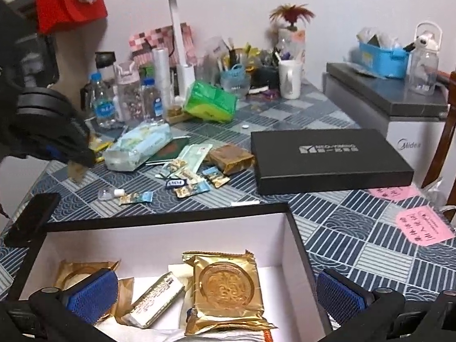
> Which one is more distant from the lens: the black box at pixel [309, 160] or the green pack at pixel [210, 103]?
The green pack
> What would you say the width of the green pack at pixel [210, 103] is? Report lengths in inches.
5.1 in
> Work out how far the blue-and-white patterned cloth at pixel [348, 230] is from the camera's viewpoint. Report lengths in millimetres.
474 mm
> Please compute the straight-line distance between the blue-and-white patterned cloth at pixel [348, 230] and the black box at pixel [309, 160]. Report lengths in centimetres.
17.7 cm
